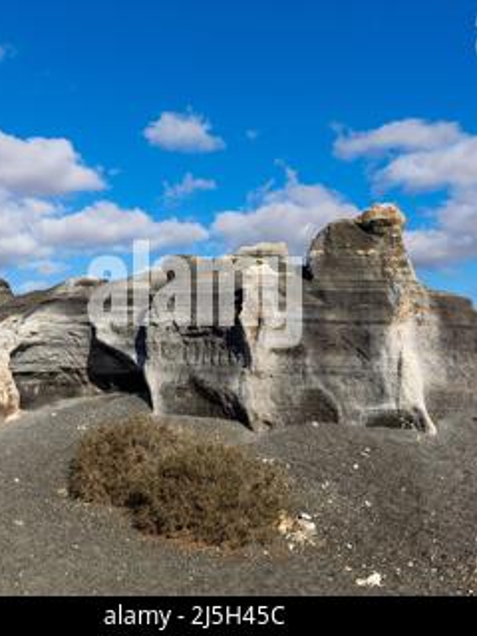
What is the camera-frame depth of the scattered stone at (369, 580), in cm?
930.5
